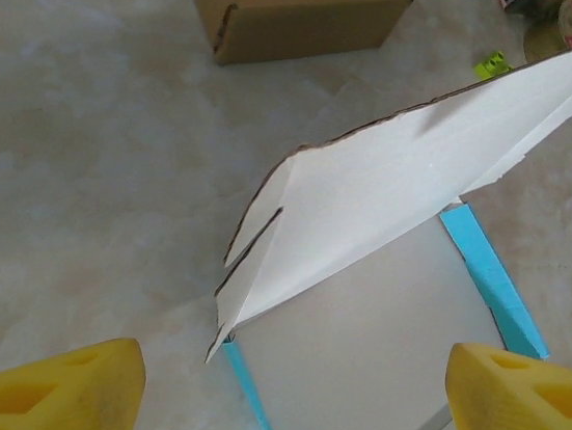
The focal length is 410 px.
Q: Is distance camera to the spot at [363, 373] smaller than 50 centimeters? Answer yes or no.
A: Yes
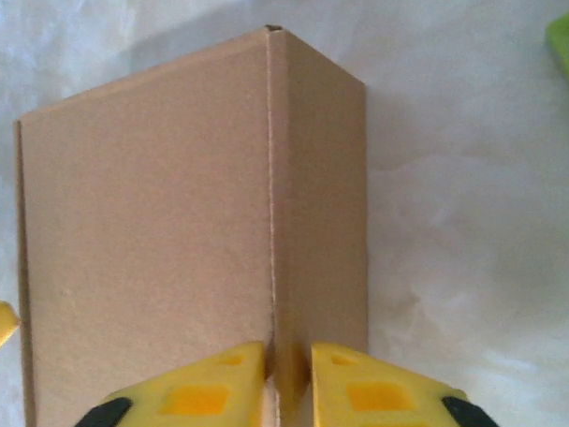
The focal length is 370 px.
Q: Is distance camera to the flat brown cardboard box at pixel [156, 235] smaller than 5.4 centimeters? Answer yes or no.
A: No
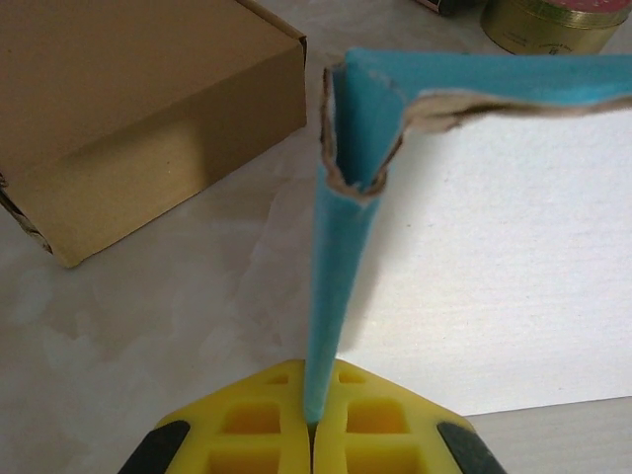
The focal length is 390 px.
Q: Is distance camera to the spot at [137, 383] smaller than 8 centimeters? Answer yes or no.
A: No
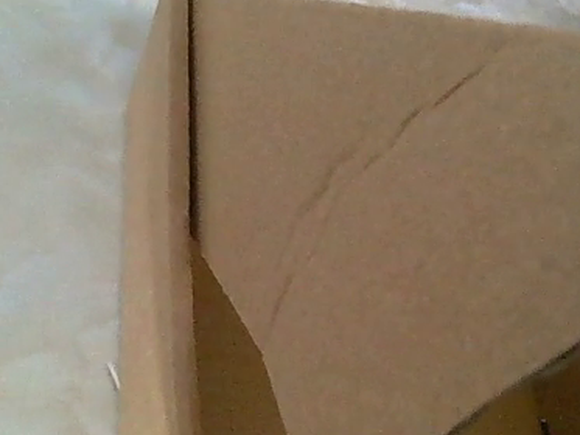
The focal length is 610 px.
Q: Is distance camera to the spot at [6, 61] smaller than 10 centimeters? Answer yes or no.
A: No
